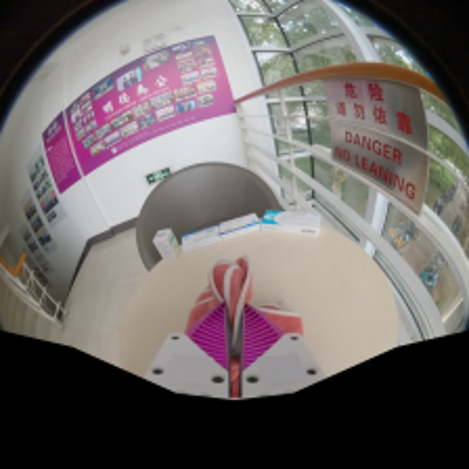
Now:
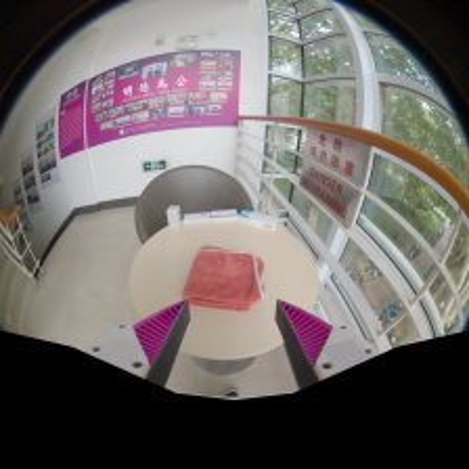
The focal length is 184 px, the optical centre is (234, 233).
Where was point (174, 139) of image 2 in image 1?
[172, 142]
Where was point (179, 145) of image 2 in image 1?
[178, 147]
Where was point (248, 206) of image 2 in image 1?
[272, 201]
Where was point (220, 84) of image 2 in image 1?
[204, 73]
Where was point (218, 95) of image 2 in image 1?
[206, 84]
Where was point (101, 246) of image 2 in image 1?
[120, 273]
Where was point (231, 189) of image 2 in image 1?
[245, 182]
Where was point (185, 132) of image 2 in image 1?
[181, 132]
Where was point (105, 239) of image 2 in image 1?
[124, 266]
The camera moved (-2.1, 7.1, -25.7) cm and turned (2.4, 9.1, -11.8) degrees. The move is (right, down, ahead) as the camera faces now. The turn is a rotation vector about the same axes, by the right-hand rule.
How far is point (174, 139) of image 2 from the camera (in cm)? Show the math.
Same point in image 1: (172, 142)
Lens distortion: too large to triangulate
Depth by eye: about 206.0 cm
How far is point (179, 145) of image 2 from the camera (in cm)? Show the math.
Same point in image 1: (178, 147)
Lens distortion: too large to triangulate
Depth by eye: about 212.4 cm
